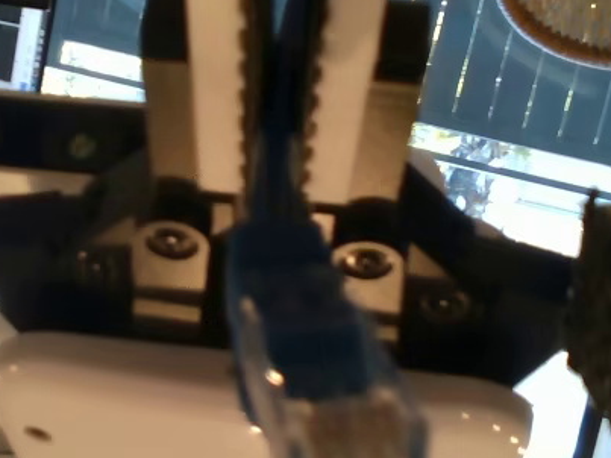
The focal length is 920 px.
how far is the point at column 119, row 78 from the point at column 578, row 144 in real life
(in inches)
47

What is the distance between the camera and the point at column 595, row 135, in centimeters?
242

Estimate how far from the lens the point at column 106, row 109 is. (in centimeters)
15

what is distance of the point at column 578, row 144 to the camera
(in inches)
96

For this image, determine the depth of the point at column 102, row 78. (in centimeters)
235

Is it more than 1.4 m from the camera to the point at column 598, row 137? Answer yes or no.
yes

